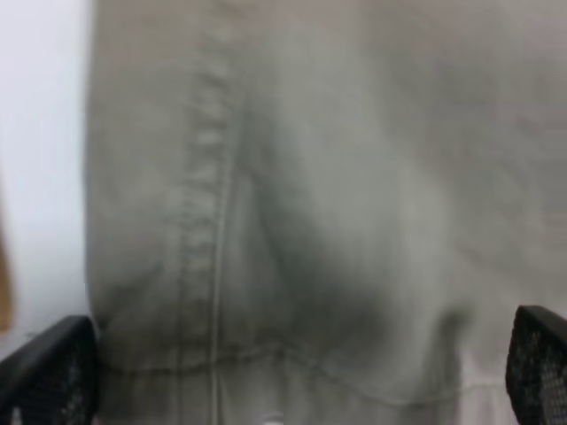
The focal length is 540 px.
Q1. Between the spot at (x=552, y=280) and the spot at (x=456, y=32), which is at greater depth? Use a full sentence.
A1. Comparing how far the spot at (x=552, y=280) and the spot at (x=456, y=32) are from the camera, the farther is the spot at (x=552, y=280).

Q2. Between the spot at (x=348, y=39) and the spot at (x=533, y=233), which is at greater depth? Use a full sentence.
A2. Comparing how far the spot at (x=348, y=39) and the spot at (x=533, y=233) are from the camera, the farther is the spot at (x=533, y=233).

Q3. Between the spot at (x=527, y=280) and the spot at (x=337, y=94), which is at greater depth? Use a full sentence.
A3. Comparing how far the spot at (x=527, y=280) and the spot at (x=337, y=94) are from the camera, the farther is the spot at (x=527, y=280).

